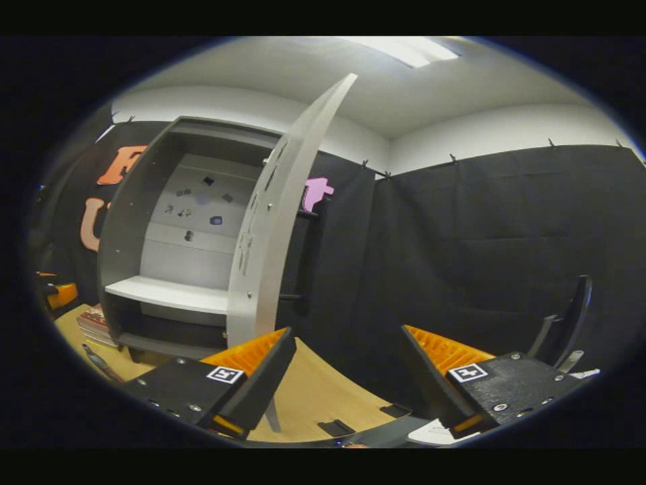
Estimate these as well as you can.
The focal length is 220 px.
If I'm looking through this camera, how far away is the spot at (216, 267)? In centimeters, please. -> 72.5 cm
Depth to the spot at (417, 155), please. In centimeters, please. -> 194.3 cm
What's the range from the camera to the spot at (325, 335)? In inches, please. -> 41.6 in
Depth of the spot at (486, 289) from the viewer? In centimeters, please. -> 65.7 cm
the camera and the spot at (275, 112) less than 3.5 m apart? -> Yep
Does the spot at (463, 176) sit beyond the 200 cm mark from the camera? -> Nope
